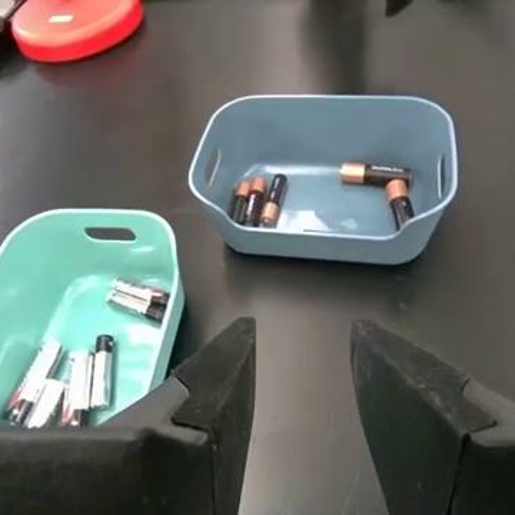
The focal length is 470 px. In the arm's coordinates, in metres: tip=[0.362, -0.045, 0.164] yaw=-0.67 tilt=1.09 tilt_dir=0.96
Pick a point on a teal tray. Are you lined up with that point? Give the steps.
Teal tray: pixel (45, 336)
Going straight down, the gripper lands at: (320, 513)
Error right in the image ≈ -0.164 m
Error up in the image ≈ 0.101 m
Image right, in the arm's axes = (cos(yaw), sin(yaw)) = (cos(-0.67), sin(-0.67)) = (0.784, -0.621)
Image up, in the arm's axes = (-sin(yaw), cos(yaw)) = (0.621, 0.784)
Move = error right · image right + error up · image up = -0.164 · (0.784, -0.621) + 0.101 · (0.621, 0.784) = (-0.066, 0.181) m
Target = tip + move = (0.362, -0.045) + (-0.066, 0.181) = (0.296, 0.136) m
Length of the move = √((-0.066)² + 0.181²) = 0.193 m
Lined up (within 0.02 m)? 0.193 ≥ 0.02, so no
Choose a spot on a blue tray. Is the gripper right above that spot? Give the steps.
Blue tray: pixel (325, 180)
Going straight down, the gripper lands at: (320, 513)
Error right in the image ≈ 0.022 m
Error up in the image ≈ 0.217 m
Image right, in the arm's axes = (cos(yaw), sin(yaw)) = (cos(-0.67), sin(-0.67)) = (0.784, -0.621)
Image up, in the arm's axes = (-sin(yaw), cos(yaw)) = (0.621, 0.784)
Move = error right · image right + error up · image up = 0.022 · (0.784, -0.621) + 0.217 · (0.621, 0.784) = (0.152, 0.156) m
Target = tip + move = (0.362, -0.045) + (0.152, 0.156) = (0.514, 0.111) m
Length of the move = √(0.152² + 0.156²) = 0.218 m
Lined up (within 0.02 m)? 0.218 ≥ 0.02, so no
